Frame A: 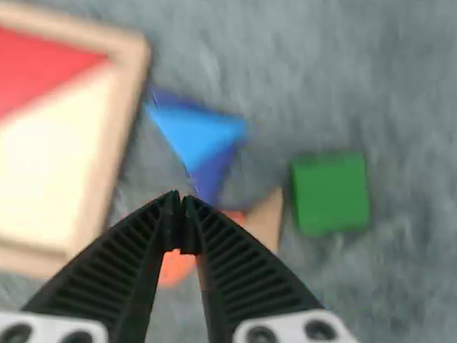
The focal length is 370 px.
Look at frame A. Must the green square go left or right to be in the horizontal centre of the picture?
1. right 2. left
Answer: 2. left
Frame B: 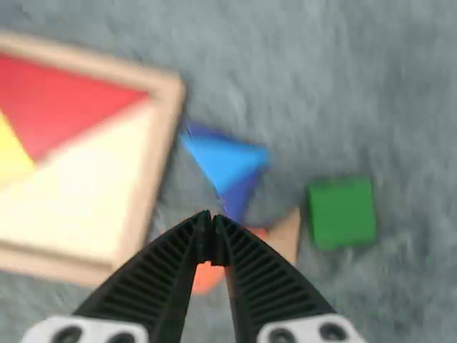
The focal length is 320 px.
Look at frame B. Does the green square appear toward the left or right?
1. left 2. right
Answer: 2. right
